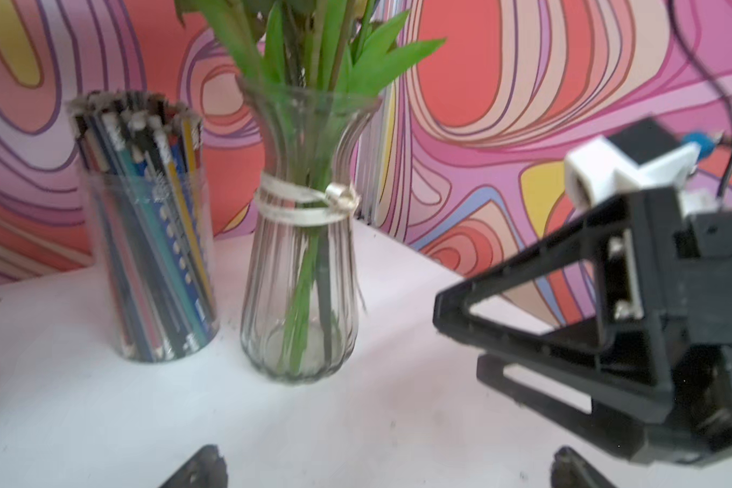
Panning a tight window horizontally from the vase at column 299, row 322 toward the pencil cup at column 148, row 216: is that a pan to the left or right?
left
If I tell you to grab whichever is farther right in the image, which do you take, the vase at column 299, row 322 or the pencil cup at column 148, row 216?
the vase
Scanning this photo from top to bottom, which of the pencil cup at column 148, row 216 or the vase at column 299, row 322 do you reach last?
the vase
